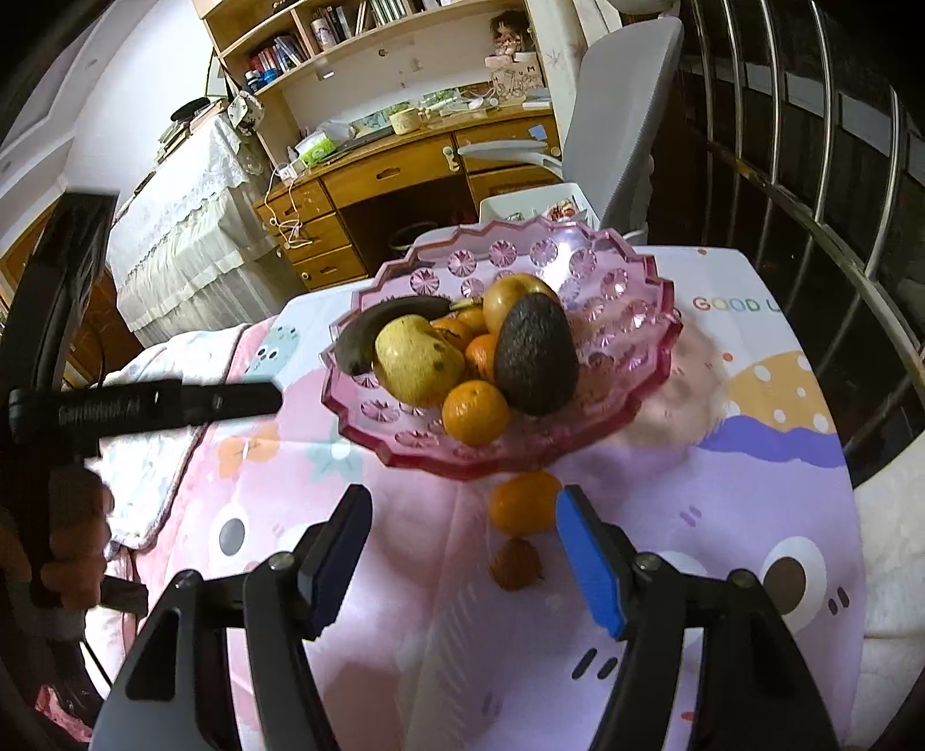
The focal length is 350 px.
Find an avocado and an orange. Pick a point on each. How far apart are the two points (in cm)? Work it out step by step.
Avocado: at (535, 353), depth ~ 20.0 cm
Orange: at (477, 413), depth ~ 20.4 cm
Gap across the image ~ 4.8 cm
Depth gap = 20.4 - 20.0 = 0.4 cm
Total distance = sqrt(gap across the image**2 + depth gap**2) = sqrt(4.8**2 + 0.4**2) = 4.8 cm
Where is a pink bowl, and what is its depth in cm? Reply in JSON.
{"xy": [614, 298], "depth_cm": 26.3}
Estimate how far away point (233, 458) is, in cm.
33.4
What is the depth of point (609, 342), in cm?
25.4
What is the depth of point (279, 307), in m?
1.381
